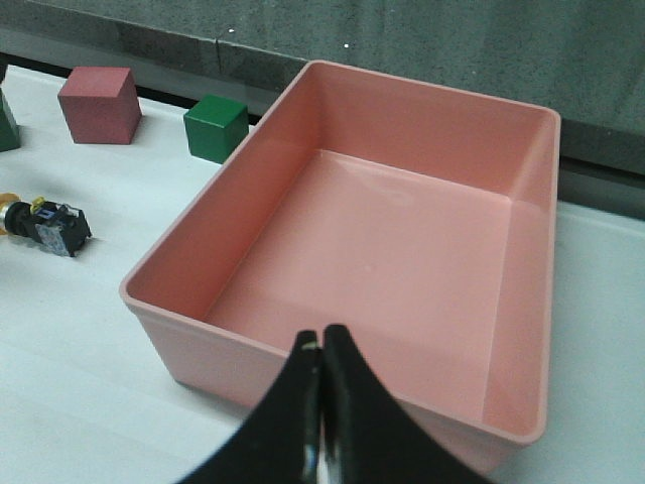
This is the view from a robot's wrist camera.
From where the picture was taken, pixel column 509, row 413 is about 29 centimetres away.
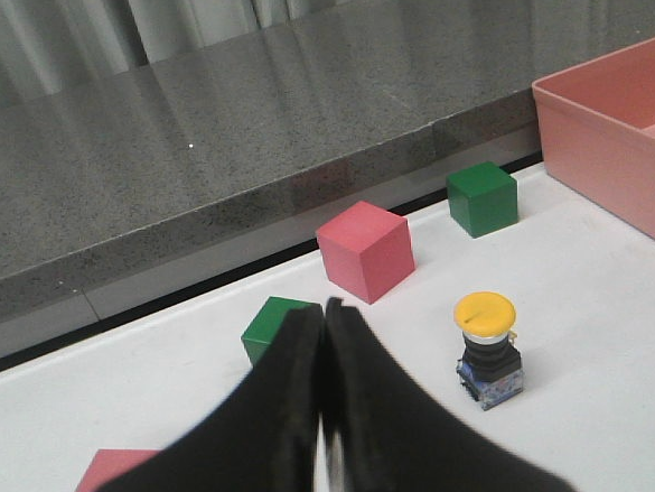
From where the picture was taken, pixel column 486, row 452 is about 7 centimetres away.
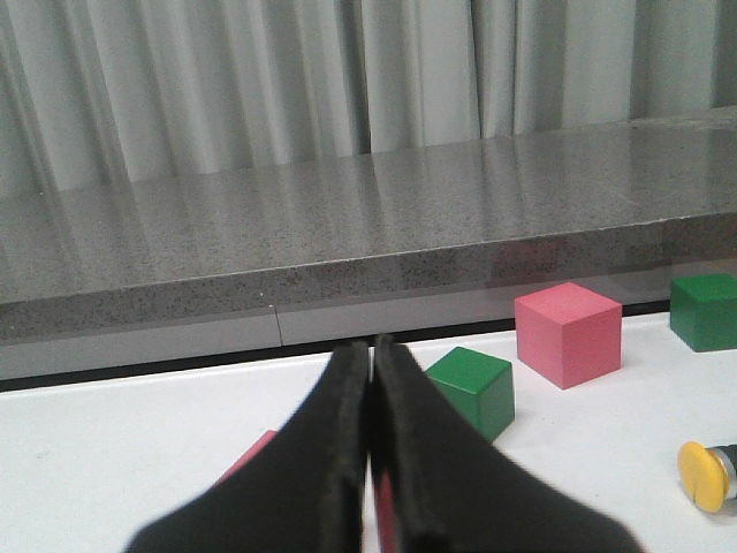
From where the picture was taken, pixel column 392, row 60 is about 112 centimetres away.
